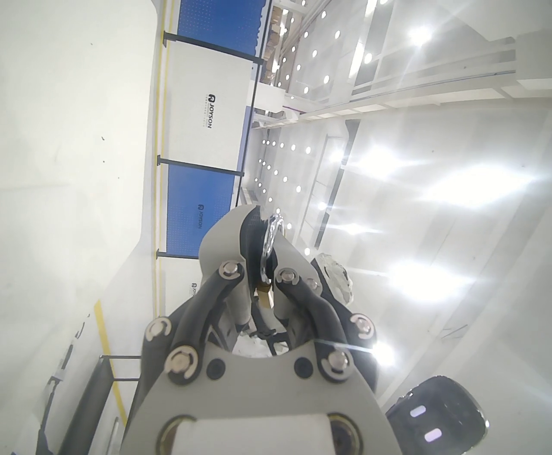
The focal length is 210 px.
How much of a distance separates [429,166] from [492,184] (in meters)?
0.82

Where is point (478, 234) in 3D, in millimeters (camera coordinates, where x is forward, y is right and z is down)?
(2216, 2413, 81)

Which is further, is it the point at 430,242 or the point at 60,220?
the point at 430,242

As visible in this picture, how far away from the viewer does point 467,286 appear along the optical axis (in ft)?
7.34

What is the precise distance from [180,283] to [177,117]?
2.61m

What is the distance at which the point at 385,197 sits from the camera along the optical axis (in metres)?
3.41

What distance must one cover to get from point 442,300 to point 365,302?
1192 millimetres

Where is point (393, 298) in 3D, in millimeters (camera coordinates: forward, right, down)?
(3024, 1881, 1061)

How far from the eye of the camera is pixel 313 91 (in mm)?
5624

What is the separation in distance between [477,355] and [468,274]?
889 millimetres

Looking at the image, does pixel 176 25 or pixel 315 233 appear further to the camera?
pixel 315 233

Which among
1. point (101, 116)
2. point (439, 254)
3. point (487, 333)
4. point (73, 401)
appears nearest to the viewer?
point (101, 116)

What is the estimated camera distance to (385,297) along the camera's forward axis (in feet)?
10.32

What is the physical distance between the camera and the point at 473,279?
219.4 cm

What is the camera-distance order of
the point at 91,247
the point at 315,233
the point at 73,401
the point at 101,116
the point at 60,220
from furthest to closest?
the point at 315,233 → the point at 73,401 → the point at 91,247 → the point at 101,116 → the point at 60,220

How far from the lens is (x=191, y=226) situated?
321.4 centimetres

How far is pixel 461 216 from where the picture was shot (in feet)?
7.83

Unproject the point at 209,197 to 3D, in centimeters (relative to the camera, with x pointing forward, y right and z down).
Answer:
(306.9, -87.1, -44.9)

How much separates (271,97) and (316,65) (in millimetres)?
1718

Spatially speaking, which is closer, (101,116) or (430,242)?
(101,116)

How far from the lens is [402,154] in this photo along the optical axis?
3.22 m

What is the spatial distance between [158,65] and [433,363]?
496.1 centimetres

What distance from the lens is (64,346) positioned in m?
0.30
